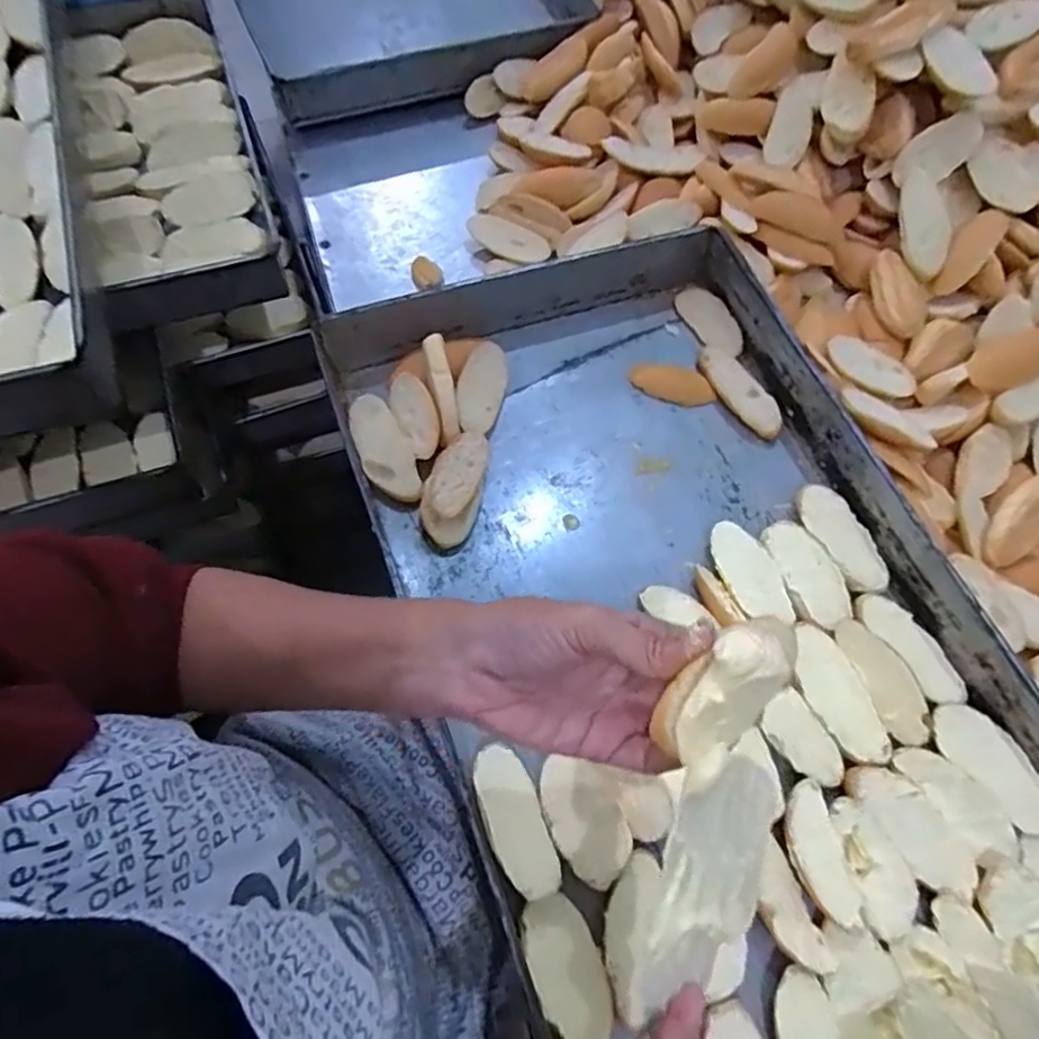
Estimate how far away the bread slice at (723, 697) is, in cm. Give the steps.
Edges: (782, 621), (667, 755)
Physical size ≈ 6.9 cm
Size in the image = √((782 − 667)² + (755 − 621)²) = 177 px
Focal length ≈ 660 px
Depth = focal length × physical size ÷ size in the image = 660 × 6.9 ÷ 177 = 25.7 cm
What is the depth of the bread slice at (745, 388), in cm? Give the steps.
Edges: (700, 350), (779, 433)
Physical size ≈ 9.9 cm
Size in the image = √((779 − 700)² + (433 − 350)²) = 115 px
Depth = focal length × physical size ÷ size in the image = 660 × 9.9 ÷ 115 = 56.8 cm
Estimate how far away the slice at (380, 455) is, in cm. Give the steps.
Edges: (365, 394), (403, 502)
Physical size ≈ 9.1 cm
Size in the image = √((403 − 365)² + (502 − 394)²) = 114 px
Depth = focal length × physical size ÷ size in the image = 660 × 9.1 ÷ 114 = 52.7 cm
